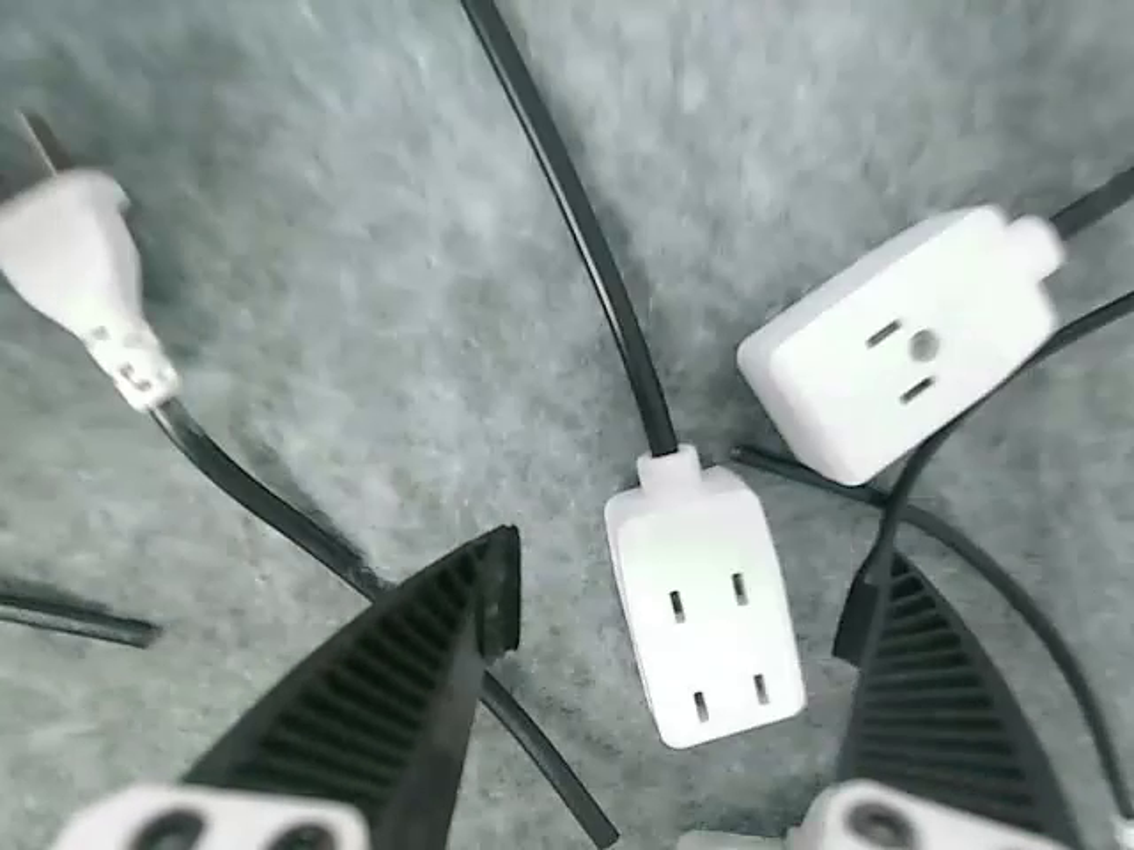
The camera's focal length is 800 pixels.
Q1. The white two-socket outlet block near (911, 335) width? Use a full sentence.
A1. The width of the white two-socket outlet block near (911, 335) is 32 millimeters.

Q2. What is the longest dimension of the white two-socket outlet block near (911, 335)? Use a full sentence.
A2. Based on the photo, the length of the white two-socket outlet block near (911, 335) is estimated at 59 millimeters.

